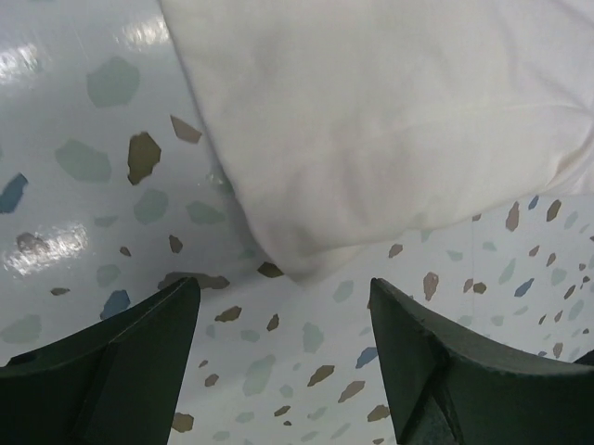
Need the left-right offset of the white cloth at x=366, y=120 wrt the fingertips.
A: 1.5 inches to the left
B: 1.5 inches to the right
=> B: 1.5 inches to the right
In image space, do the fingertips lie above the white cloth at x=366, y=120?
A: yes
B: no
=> B: no
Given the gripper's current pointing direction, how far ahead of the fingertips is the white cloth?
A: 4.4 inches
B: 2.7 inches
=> B: 2.7 inches
